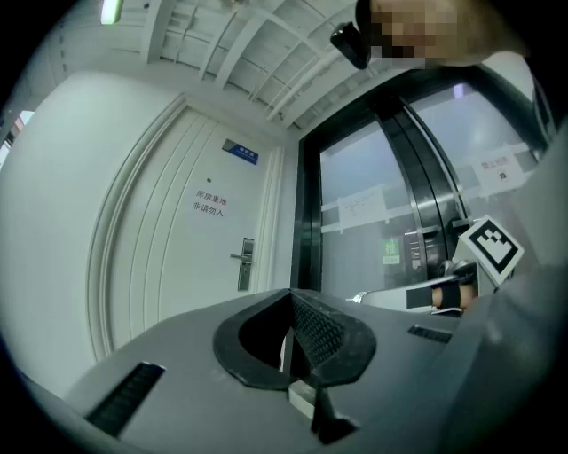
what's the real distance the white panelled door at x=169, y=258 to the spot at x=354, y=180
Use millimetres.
roughly 1287 millimetres

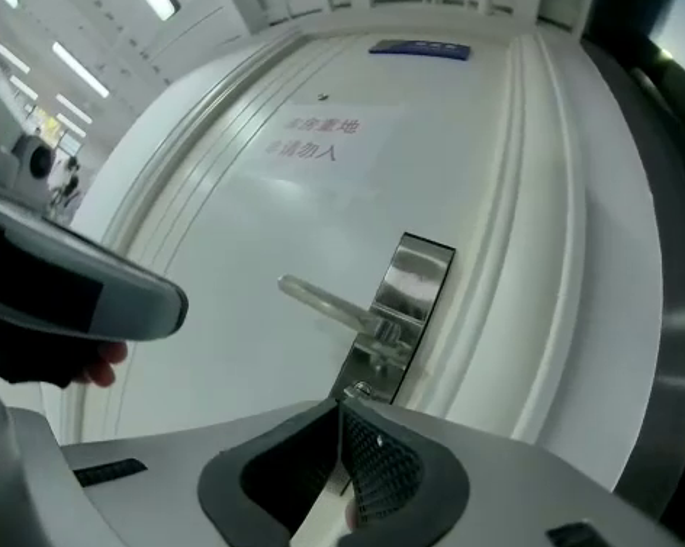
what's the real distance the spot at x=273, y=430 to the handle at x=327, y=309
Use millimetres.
roughly 143 millimetres

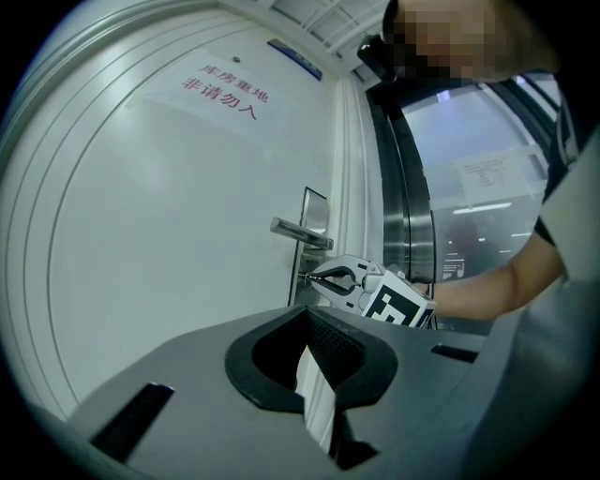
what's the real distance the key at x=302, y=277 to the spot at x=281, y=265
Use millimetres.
roughly 53 millimetres

